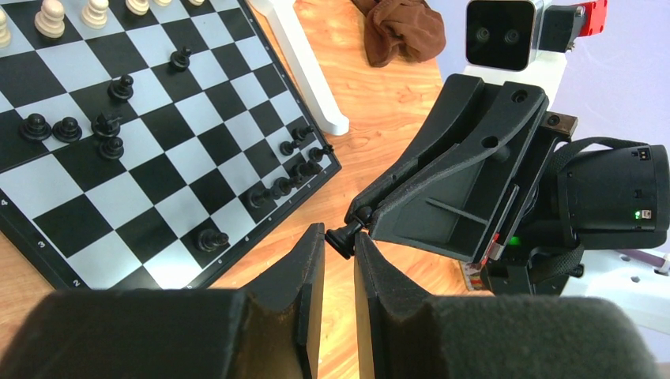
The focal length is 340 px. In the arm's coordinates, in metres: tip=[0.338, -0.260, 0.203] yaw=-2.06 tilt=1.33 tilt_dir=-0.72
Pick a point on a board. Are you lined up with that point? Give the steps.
Board: pixel (103, 217)
Where the gripper would land, going straight down: (190, 270)
Error right in the picture ≈ -0.067 m
Error up in the picture ≈ 0.029 m
Picture right, in the arm's axes = (cos(yaw), sin(yaw)) = (cos(-2.06), sin(-2.06)) = (-0.470, -0.883)
Picture up, in the arm's axes = (-sin(yaw), cos(yaw)) = (0.883, -0.470)
Move = error right × picture right + error up × picture up = -0.067 × (-0.470, -0.883) + 0.029 × (0.883, -0.470) = (0.057, 0.046) m
Goal = tip + move = (0.338, -0.260) + (0.057, 0.046) = (0.395, -0.214) m
Length of the move = √(0.057² + 0.046²) = 0.073 m
Lined up (within 0.02 m)? 0.073 ≥ 0.02, so no
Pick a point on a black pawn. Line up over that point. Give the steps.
Black pawn: pixel (65, 128)
Where the gripper would land, going straight down: (190, 270)
Error right in the picture ≈ -0.102 m
Error up in the picture ≈ 0.077 m
Picture right, in the arm's axes = (cos(yaw), sin(yaw)) = (cos(-2.06), sin(-2.06)) = (-0.470, -0.883)
Picture up, in the arm's axes = (-sin(yaw), cos(yaw)) = (0.883, -0.470)
Move = error right × picture right + error up × picture up = -0.102 × (-0.470, -0.883) + 0.077 × (0.883, -0.470) = (0.116, 0.054) m
Goal = tip + move = (0.338, -0.260) + (0.116, 0.054) = (0.454, -0.206) m
Length of the move = √(0.116² + 0.054²) = 0.128 m
Lined up before moving (within 0.02 m)? 0.128 ≥ 0.02, so no
